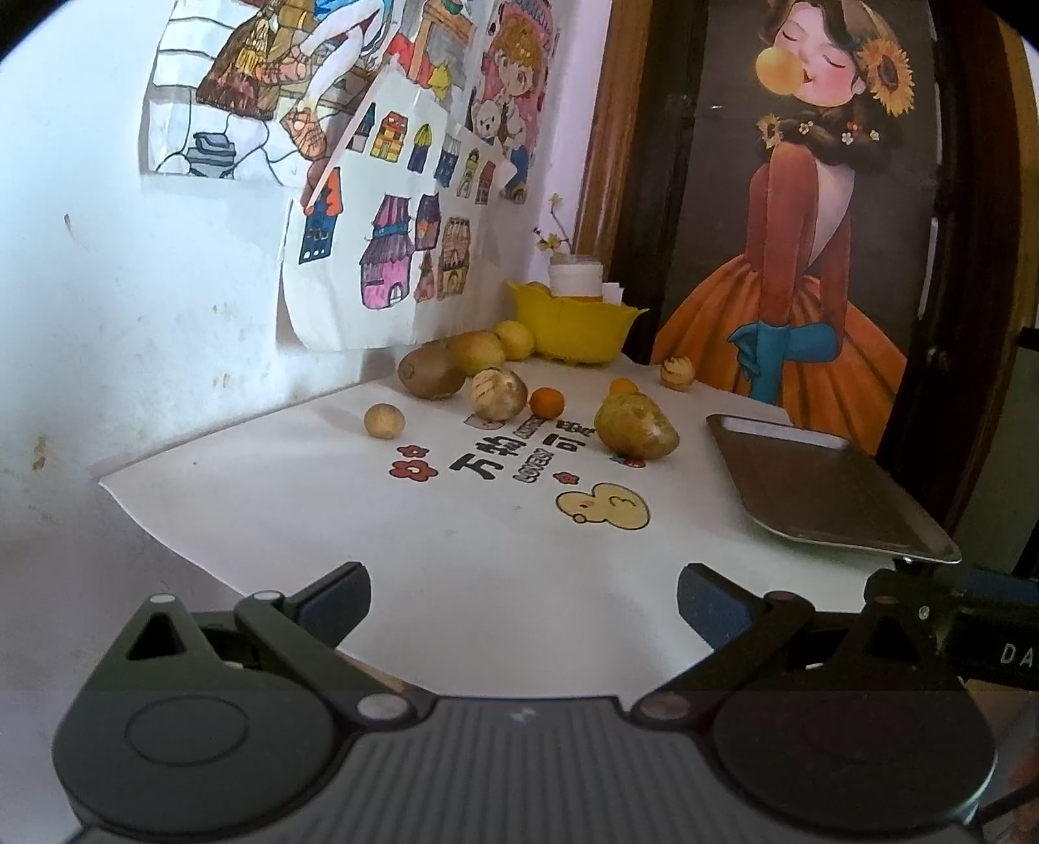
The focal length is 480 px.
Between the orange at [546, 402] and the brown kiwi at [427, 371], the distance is 112mm.
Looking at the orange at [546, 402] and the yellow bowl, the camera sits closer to the orange.
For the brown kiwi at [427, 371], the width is 49mm.
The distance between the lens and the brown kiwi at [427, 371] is 425mm.
